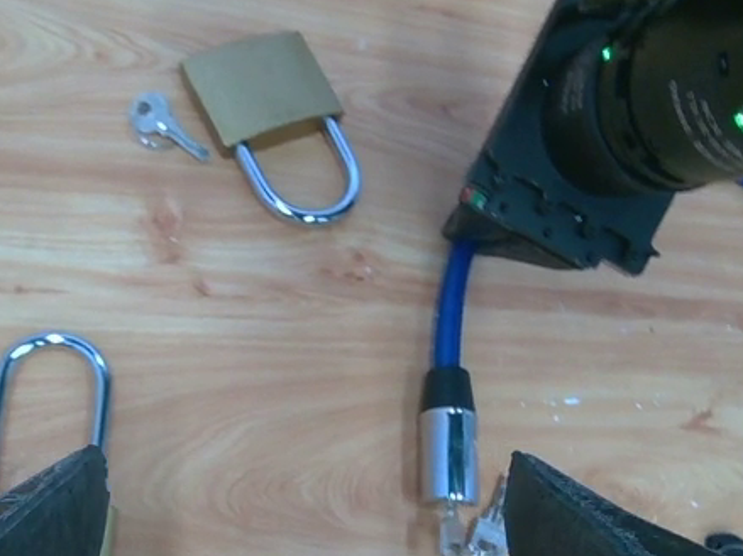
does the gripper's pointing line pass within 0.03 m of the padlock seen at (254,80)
No

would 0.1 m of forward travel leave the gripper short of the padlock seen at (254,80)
Yes

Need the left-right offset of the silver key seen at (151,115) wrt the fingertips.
Left 0.074 m

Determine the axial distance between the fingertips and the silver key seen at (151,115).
Approx. 0.233 m

